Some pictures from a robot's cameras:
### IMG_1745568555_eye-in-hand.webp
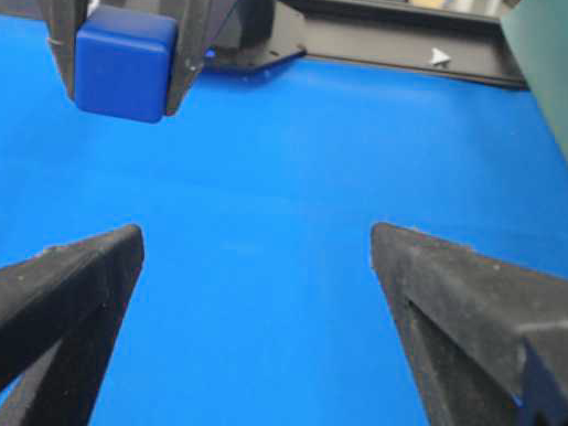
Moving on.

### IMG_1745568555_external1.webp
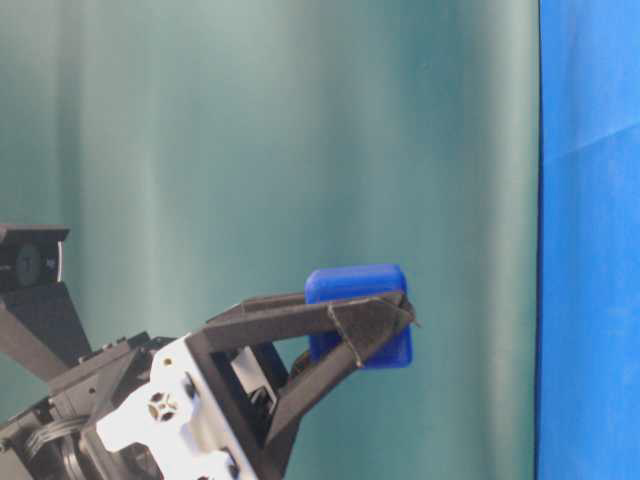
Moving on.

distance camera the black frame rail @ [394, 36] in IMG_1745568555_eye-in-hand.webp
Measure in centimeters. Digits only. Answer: 85.0
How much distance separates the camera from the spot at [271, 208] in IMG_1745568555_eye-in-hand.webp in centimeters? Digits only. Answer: 58.8
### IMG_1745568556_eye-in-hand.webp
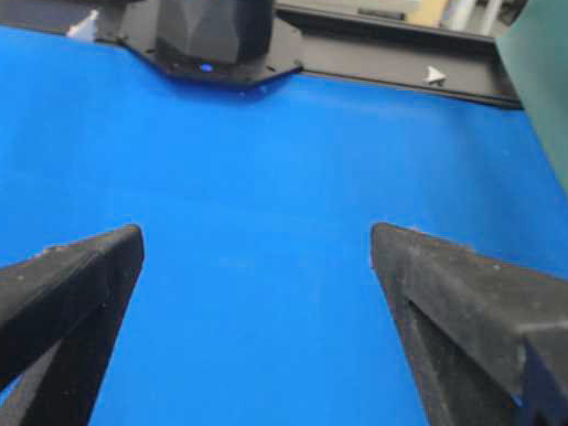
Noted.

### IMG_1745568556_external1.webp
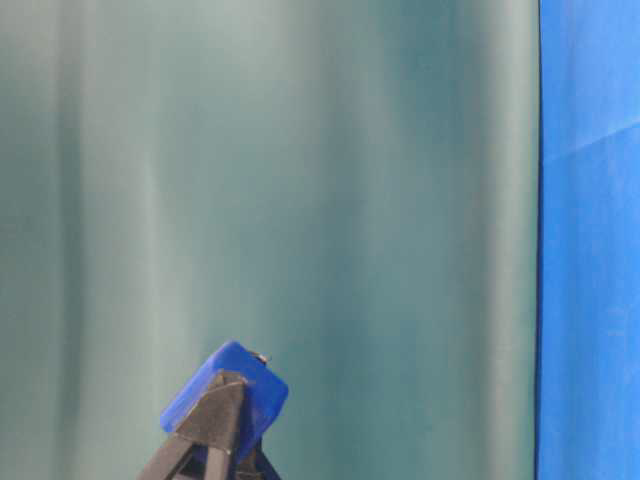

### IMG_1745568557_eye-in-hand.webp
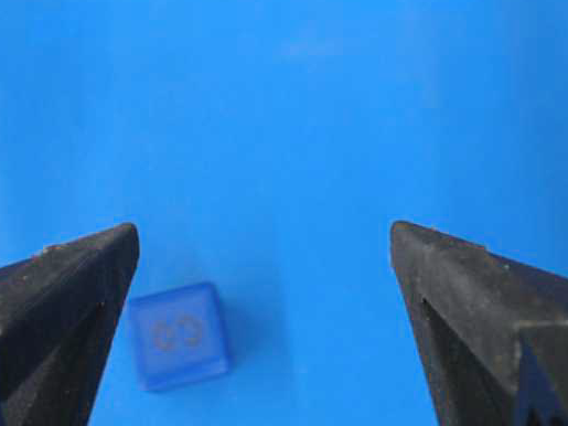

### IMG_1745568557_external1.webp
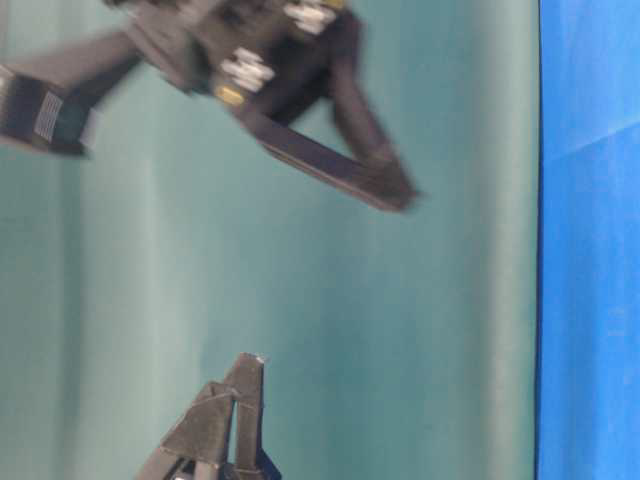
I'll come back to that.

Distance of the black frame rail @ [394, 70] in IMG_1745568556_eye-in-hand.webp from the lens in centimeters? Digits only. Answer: 82.8
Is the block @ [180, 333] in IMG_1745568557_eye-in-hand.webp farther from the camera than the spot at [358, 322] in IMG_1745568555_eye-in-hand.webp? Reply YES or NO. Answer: NO
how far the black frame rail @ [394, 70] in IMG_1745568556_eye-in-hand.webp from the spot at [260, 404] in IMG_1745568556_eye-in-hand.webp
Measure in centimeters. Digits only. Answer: 49.2
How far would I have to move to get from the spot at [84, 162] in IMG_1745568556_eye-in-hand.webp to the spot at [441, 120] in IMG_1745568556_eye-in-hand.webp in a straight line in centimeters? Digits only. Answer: 37.3
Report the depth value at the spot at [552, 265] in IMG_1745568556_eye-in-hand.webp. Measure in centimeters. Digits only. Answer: 61.6
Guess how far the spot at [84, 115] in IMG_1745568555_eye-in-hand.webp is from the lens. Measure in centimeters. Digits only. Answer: 63.4
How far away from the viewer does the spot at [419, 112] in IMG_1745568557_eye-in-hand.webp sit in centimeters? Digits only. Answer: 38.2
